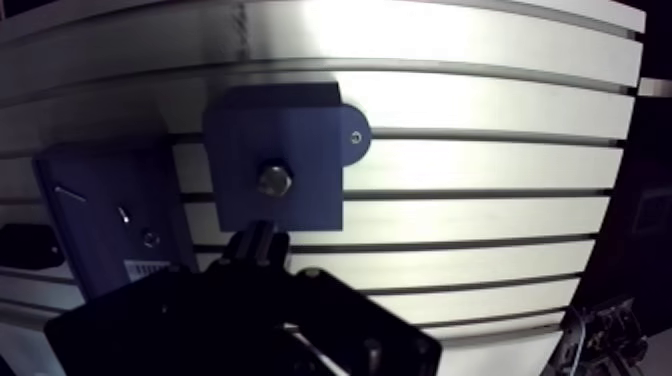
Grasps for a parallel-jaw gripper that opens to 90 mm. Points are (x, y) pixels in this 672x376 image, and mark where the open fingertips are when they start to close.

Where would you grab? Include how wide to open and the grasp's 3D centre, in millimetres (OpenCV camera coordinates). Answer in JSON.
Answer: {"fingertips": [[48, 223], [84, 233]], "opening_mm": 43, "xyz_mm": [-244, 28, 289]}

